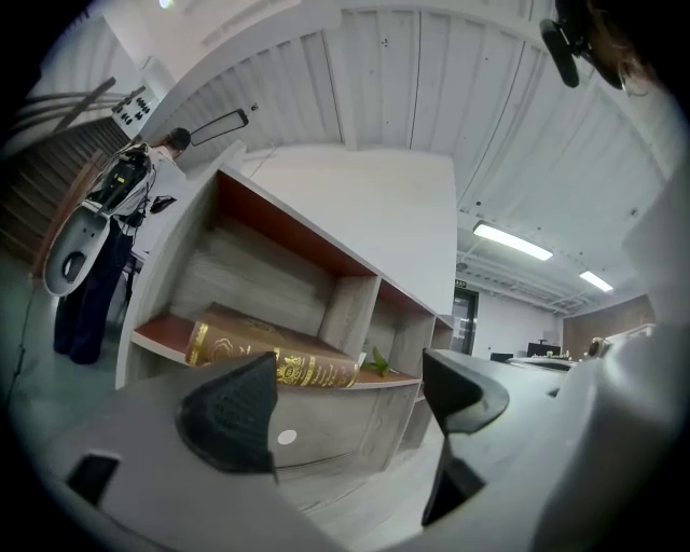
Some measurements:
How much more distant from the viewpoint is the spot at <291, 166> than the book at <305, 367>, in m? 1.23 meters
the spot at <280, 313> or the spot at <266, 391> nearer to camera The spot at <266, 391>
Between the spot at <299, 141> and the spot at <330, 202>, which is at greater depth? The spot at <299, 141>
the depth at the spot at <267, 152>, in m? 1.64 meters
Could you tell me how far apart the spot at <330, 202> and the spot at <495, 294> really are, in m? 4.18 meters
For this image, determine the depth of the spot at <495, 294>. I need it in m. 3.02 meters
